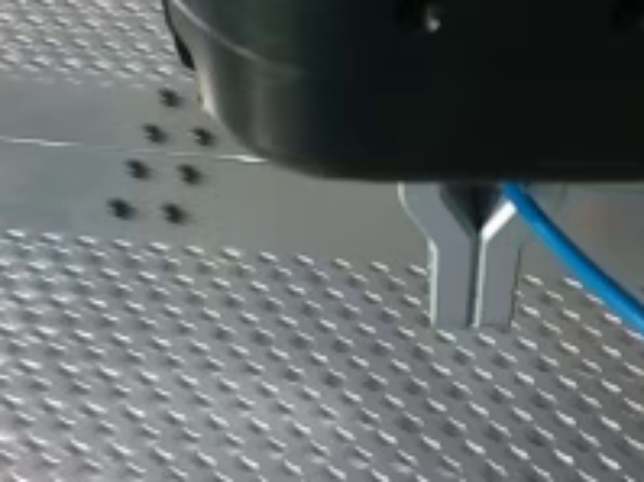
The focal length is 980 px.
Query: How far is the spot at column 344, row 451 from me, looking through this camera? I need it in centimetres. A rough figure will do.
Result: 45 centimetres from the camera.
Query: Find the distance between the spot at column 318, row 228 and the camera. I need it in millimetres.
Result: I'd say 532 millimetres.
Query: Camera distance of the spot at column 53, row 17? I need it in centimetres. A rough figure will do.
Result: 67 centimetres, roughly.
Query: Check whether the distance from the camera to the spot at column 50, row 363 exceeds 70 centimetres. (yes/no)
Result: No
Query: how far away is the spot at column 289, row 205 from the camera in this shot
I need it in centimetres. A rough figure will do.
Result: 54 centimetres, roughly.
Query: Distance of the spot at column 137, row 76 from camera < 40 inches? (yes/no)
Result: Yes
